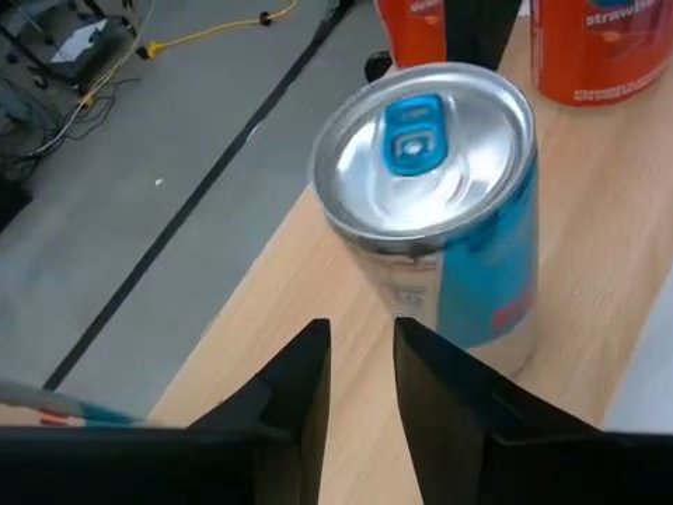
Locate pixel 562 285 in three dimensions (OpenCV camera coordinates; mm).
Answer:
(101, 15, 208)

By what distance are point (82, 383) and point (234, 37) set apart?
1834 millimetres

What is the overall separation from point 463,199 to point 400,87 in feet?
0.11

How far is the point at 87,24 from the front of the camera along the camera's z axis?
300.4cm

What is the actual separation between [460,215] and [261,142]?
1.87m

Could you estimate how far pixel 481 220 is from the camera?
9.2 cm

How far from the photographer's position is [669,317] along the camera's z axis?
0.614ft

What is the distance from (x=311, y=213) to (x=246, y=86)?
203.6 centimetres

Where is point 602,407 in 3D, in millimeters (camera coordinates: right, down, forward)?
(104, 61, 180)

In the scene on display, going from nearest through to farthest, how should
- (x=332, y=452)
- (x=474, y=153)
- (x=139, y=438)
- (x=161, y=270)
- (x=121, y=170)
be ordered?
(x=139, y=438), (x=474, y=153), (x=332, y=452), (x=161, y=270), (x=121, y=170)

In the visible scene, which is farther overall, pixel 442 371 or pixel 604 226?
pixel 604 226

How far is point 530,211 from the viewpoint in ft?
0.34

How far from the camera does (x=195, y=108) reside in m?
2.18

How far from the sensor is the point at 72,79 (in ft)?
8.73

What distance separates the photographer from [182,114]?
7.209ft

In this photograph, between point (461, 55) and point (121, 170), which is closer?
point (461, 55)

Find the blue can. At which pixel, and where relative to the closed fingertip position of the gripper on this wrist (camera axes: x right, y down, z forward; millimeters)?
(439, 211), offset (16, -29, -16)

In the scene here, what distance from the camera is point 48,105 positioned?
8.981 ft
